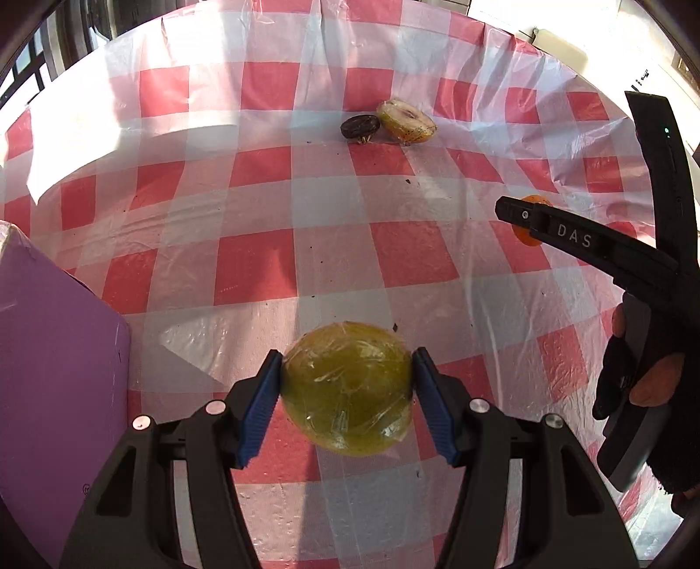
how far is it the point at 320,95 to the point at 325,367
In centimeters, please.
27.1 centimeters

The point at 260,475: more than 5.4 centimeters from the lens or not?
yep

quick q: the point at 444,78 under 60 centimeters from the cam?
yep

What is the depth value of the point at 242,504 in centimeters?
10.8 centimeters

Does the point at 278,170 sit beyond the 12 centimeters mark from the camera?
yep

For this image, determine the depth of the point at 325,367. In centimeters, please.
9.8 centimeters

